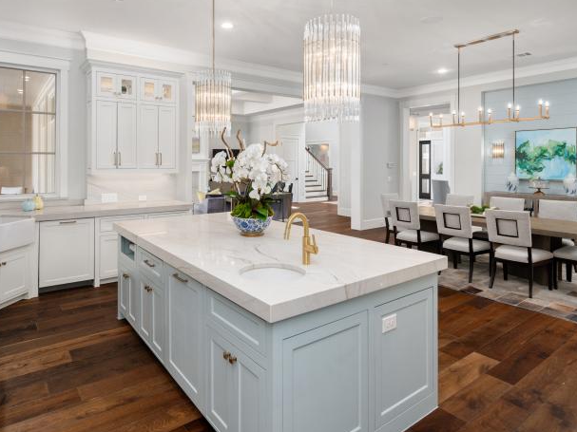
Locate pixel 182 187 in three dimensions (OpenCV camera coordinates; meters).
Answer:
(-1.43, -0.39, 5.32)

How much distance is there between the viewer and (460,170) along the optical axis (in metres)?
7.82

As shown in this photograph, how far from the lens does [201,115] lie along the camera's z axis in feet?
11.8

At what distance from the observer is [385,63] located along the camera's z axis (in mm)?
6364

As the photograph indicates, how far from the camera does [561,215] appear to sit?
537 centimetres

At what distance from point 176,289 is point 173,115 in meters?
3.40

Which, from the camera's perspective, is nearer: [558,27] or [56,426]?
[56,426]

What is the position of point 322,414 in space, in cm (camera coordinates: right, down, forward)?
(13, 80, 164)

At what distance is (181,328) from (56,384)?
100 centimetres

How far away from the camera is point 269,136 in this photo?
12.9 meters

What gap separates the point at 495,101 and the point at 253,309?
7365 mm

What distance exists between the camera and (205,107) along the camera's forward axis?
141 inches

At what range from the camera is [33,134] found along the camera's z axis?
177 inches

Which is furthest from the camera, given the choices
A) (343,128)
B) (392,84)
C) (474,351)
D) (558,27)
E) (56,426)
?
(343,128)

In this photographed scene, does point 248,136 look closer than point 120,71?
No

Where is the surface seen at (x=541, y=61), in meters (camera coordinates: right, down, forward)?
(3.82, -2.36, 6.42)

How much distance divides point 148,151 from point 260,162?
292cm

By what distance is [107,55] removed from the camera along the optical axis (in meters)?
4.64

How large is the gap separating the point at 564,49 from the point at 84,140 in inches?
256

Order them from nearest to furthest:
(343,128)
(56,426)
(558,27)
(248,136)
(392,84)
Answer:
(56,426) < (558,27) < (392,84) < (343,128) < (248,136)

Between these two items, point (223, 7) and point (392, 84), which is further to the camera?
point (392, 84)

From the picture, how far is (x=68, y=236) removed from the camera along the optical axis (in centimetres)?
410

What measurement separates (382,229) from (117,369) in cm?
672
